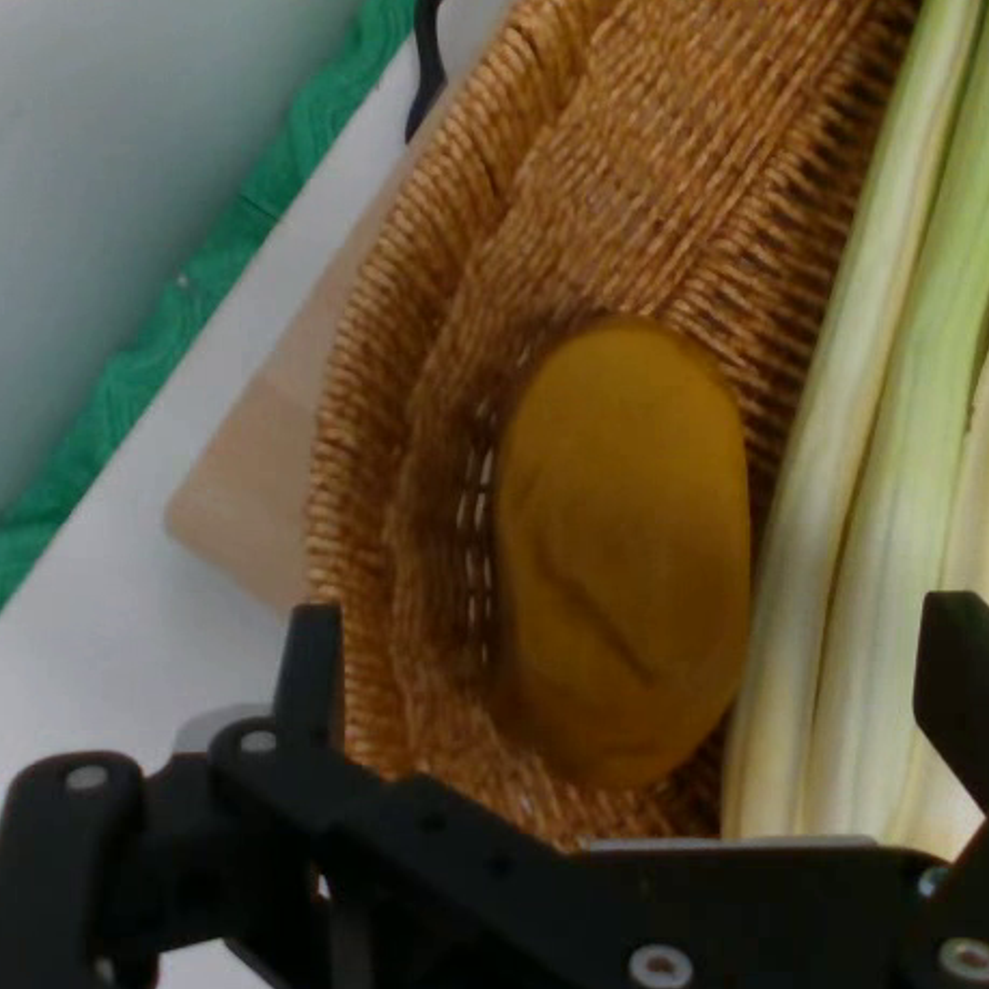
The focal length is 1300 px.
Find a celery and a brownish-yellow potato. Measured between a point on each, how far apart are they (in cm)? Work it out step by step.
Celery: at (931, 404), depth ~ 24.6 cm
Brownish-yellow potato: at (619, 544), depth ~ 23.7 cm
Gap across the image ~ 6.5 cm
Depth gap = 24.6 - 23.7 = 0.9 cm
Straight-line distance = sqrt(gap across the image**2 + depth gap**2) = sqrt(6.5**2 + 0.9**2) = 6.6 cm
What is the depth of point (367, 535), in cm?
24.6
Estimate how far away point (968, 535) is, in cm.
23.9
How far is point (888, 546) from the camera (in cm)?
24.1
